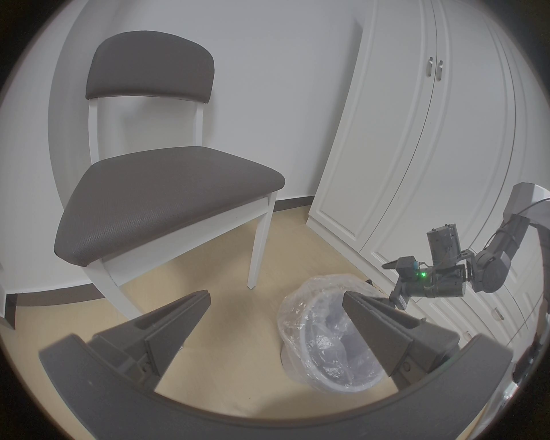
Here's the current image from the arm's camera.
Prompt: Work out which of the spot at pixel (302, 244) and the spot at pixel (299, 227) is closer to the camera.
Response: the spot at pixel (302, 244)

Prompt: Which one's nearer, the spot at pixel (309, 185) or the spot at pixel (388, 183)?
Response: the spot at pixel (388, 183)

Prompt: is the spot at pixel (335, 242) more distant from the lens than the spot at pixel (195, 106)
Yes or no?
Response: yes

Prompt: Any idea how far the spot at pixel (195, 106) is from the spot at pixel (388, 183)?
Response: approximately 81.9 cm

Prompt: camera to the spot at pixel (174, 197) distance pls
Response: approximately 15.3 cm

Prompt: Length of the straight line joining the spot at pixel (174, 197) and the spot at pixel (309, 185)?
Response: approximately 110.1 cm

